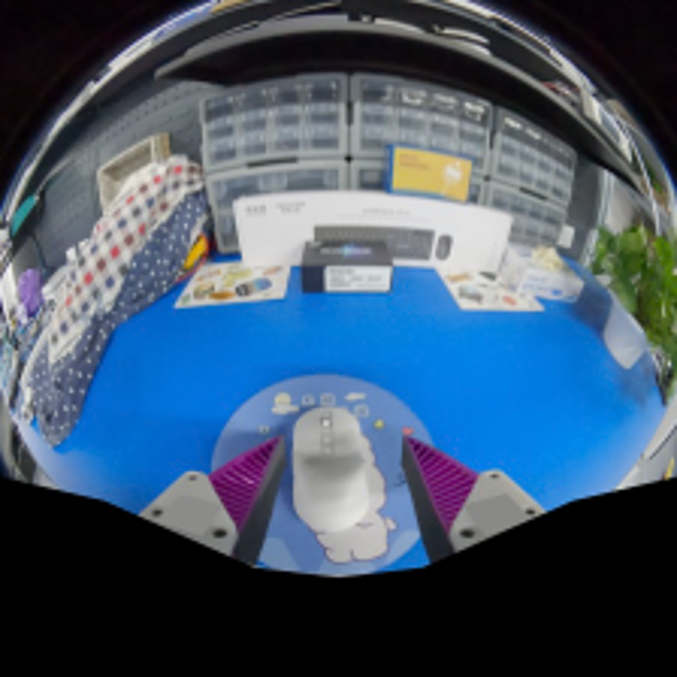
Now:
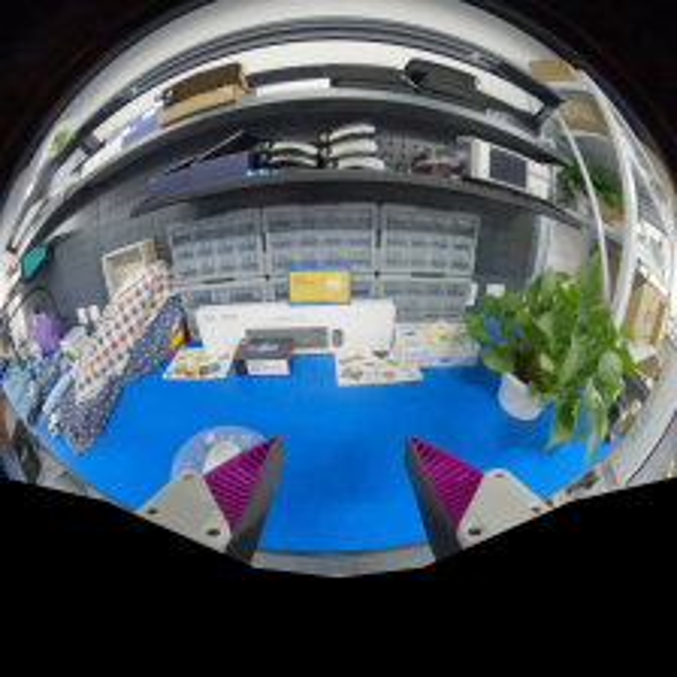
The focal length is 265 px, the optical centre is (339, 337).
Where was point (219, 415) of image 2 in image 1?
[290, 358]
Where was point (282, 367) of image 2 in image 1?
[383, 278]
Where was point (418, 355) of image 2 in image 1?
[538, 280]
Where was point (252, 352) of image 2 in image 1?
[330, 256]
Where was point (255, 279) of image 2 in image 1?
[331, 160]
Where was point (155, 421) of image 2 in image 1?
[167, 378]
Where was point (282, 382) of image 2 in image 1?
[378, 301]
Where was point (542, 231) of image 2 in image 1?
[604, 185]
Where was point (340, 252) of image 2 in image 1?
[450, 142]
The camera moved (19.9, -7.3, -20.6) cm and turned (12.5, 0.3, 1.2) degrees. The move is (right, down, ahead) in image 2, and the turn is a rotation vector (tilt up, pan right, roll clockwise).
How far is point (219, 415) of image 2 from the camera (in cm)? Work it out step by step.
Same point in image 1: (290, 358)
Lens distortion: too large to triangulate
Estimated depth ≈ 51.4 cm
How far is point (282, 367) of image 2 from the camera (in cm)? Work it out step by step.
Same point in image 1: (383, 278)
Lens distortion: small
Corrected for the turn = (383, 278) rotated by (-12.5, -0.3, -1.2) degrees = (380, 336)
Disparity in x = 380 − 282 = 98 px
Pixels from centre = 380 − 339 = 41 px
Depth = (focal length × move right − pixels from centre × move ahead) ÷ disparity = (265 × 19.9 − 41 × (-20.6)) ÷ 98 = (5273.5 − (-844.6)) ÷ 98 = 6118.1 ÷ 98 = 62.4 cm
